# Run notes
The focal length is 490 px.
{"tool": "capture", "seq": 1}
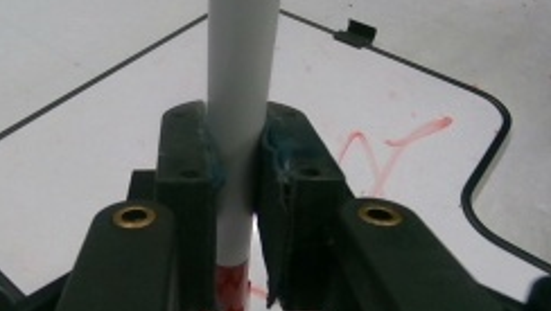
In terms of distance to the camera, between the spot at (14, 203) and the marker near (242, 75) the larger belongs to the spot at (14, 203).
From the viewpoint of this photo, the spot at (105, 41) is 25.1 centimetres away.
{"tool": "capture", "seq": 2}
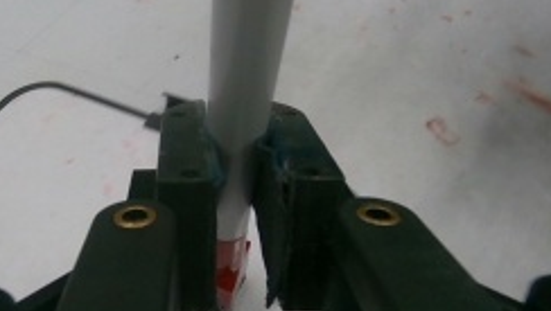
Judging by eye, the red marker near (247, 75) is 8.5 centimetres from the camera.
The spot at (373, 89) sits 21.7 centimetres from the camera.
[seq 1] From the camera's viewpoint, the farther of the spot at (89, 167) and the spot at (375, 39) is the spot at (375, 39).
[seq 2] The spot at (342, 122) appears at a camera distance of 20.3 centimetres.
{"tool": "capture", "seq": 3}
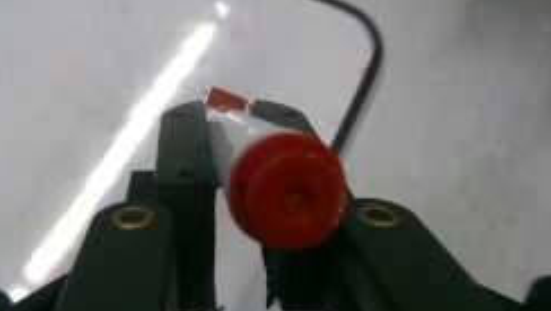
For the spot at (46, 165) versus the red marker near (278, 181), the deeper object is the spot at (46, 165).
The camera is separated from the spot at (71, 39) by 16.7 centimetres.
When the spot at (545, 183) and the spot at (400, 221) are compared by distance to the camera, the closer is the spot at (400, 221).
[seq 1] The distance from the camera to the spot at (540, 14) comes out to 32.2 centimetres.
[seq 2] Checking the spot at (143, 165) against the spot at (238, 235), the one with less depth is the spot at (238, 235).
